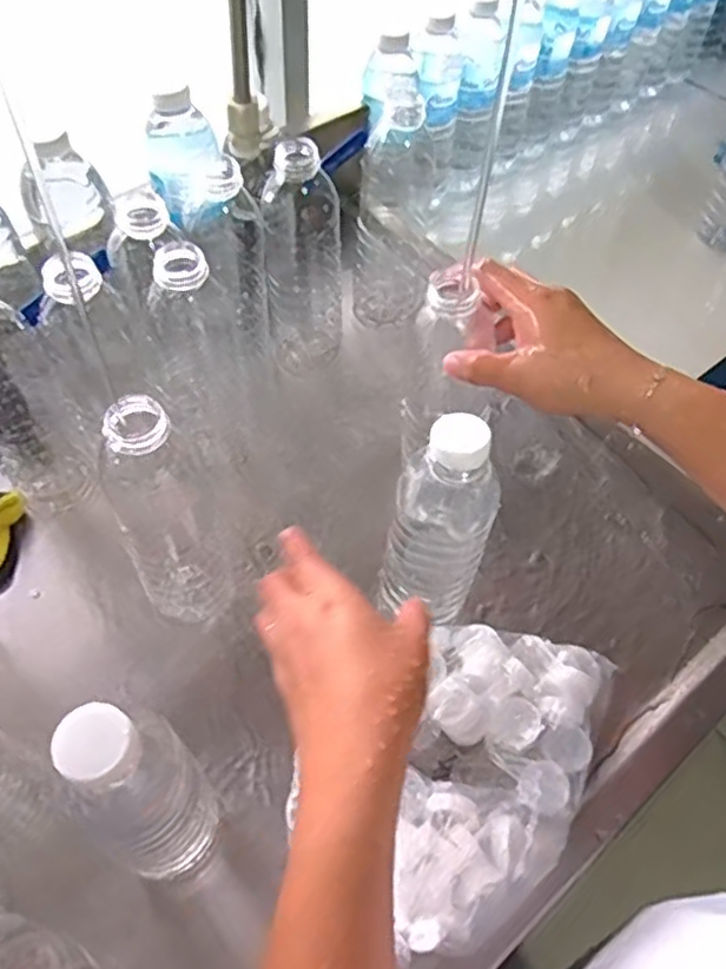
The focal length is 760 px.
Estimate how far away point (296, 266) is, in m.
0.600
